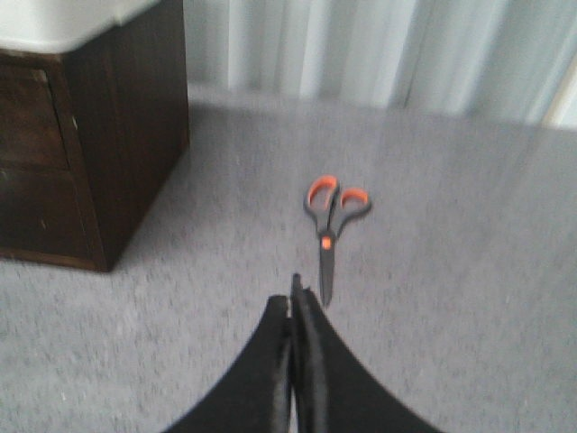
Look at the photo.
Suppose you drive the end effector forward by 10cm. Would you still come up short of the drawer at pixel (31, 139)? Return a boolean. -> true
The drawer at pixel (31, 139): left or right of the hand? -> Should be left.
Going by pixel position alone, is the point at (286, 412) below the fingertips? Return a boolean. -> True.
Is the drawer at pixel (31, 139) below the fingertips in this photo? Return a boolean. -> False.
